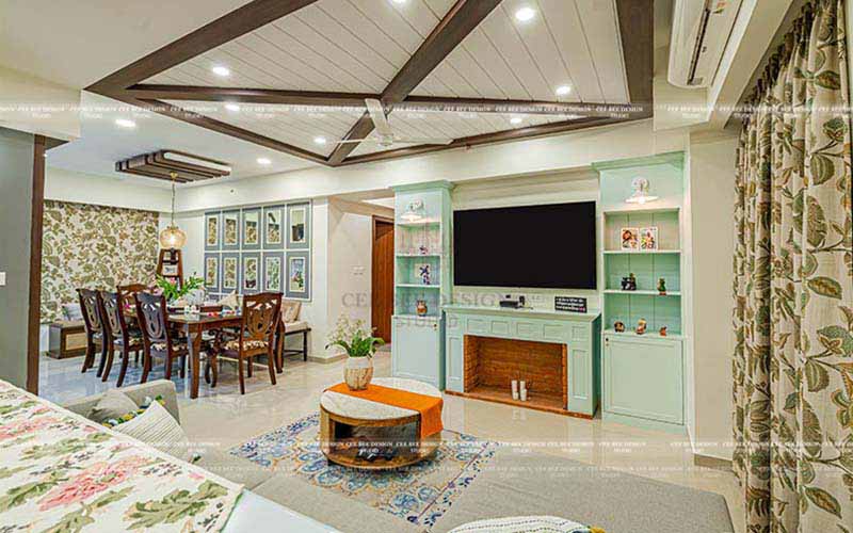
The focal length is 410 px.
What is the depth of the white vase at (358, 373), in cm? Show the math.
Edge pixels: (358, 356), (358, 390)
Real size ~ 25.3 cm
Size in the image = 390 - 356 = 34 px
Distance = focal length * real size / size in the image = 410 * 25.3 / 34 = 305.1 cm
